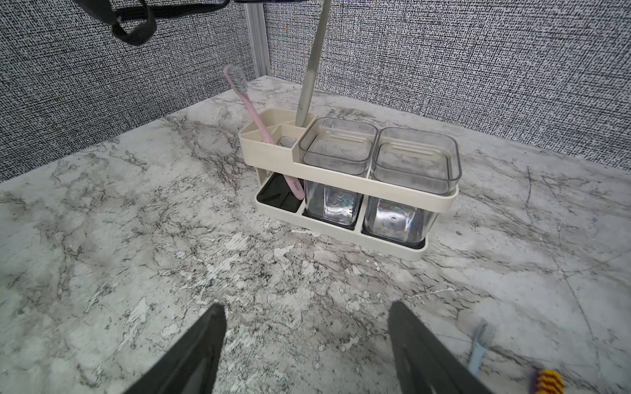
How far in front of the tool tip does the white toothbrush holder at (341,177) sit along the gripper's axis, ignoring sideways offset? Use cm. 14.1 cm
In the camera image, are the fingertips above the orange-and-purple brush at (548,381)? yes
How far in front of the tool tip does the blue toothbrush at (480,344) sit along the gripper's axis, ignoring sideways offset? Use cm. 5.7 cm
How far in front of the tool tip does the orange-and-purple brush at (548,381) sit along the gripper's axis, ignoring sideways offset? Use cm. 2.9 cm
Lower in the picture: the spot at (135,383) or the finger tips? the spot at (135,383)
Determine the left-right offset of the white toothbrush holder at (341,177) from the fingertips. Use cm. 3.3 cm to the right
